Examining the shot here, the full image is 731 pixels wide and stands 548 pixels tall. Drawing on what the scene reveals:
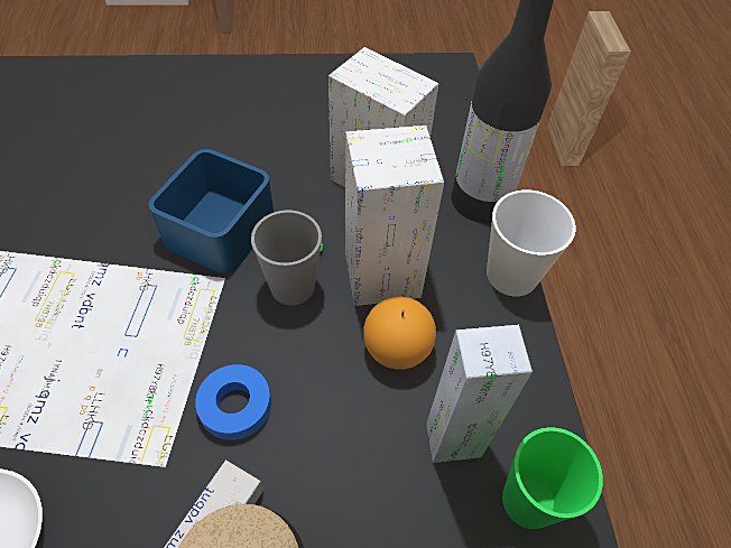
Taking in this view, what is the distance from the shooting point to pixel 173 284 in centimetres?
67.6

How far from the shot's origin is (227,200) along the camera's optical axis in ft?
2.436

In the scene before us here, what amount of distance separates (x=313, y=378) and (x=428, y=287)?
168mm

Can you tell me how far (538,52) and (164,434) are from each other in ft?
1.662

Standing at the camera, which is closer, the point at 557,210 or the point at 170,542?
the point at 170,542

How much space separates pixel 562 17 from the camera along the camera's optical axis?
2.174 metres

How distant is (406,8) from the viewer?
7.107 ft

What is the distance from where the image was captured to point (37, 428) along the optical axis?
22.91 inches

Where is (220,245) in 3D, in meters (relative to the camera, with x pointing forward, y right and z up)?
(0.643, -0.153, 0.030)

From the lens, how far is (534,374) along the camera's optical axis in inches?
24.64

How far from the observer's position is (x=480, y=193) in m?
0.698

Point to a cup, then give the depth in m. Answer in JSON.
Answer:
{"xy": [530, 232], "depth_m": 0.677}

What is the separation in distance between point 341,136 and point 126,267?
28.4 centimetres

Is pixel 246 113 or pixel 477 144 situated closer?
pixel 477 144

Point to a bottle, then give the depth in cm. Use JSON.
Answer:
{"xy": [507, 102], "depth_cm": 58.6}

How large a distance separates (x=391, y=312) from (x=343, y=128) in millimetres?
229

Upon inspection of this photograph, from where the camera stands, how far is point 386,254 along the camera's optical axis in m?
0.594

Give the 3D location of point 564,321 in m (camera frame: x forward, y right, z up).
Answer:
(1.448, 0.484, -0.115)
